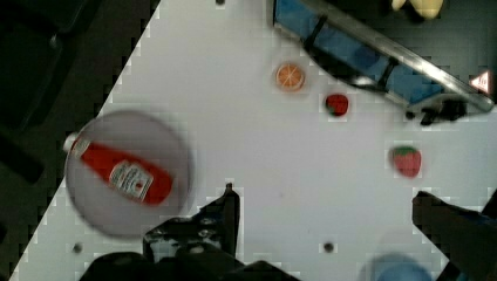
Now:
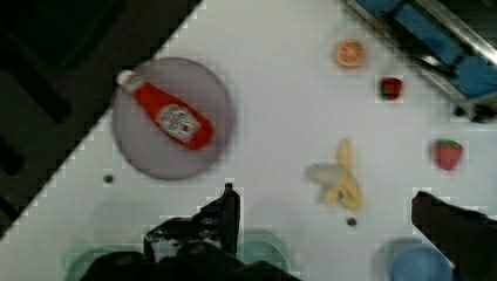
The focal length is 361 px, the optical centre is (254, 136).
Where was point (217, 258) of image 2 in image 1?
on the gripper
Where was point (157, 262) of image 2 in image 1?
on the gripper
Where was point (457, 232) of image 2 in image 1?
on the gripper
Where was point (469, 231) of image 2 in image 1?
on the gripper
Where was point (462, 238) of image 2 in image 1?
on the gripper
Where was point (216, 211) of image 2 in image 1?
on the gripper
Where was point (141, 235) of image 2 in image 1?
hidden
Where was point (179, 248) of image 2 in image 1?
on the gripper
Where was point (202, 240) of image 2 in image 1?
on the gripper
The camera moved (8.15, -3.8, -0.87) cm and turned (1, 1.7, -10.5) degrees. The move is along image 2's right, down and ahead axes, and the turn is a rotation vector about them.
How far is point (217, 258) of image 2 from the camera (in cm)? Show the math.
Match in image 1: it moves with the camera, so can't triangulate
Depth: about 9.7 cm
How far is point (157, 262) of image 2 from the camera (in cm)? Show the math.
Match in image 1: it moves with the camera, so can't triangulate
Depth: about 10.4 cm
